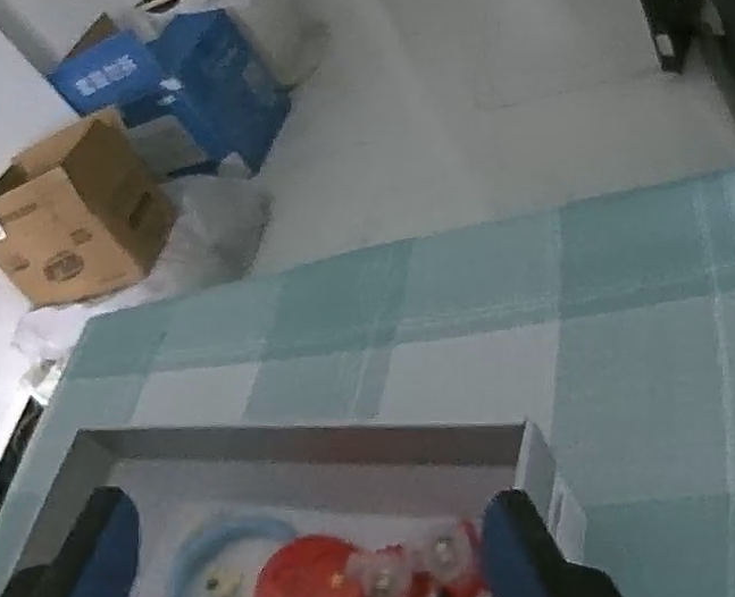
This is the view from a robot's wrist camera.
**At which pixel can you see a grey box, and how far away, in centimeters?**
[306, 445], 20.8cm

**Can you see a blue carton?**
Yes.

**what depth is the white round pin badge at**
Not in the image.

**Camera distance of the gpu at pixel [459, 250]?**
No gpu visible.

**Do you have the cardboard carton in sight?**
Yes.

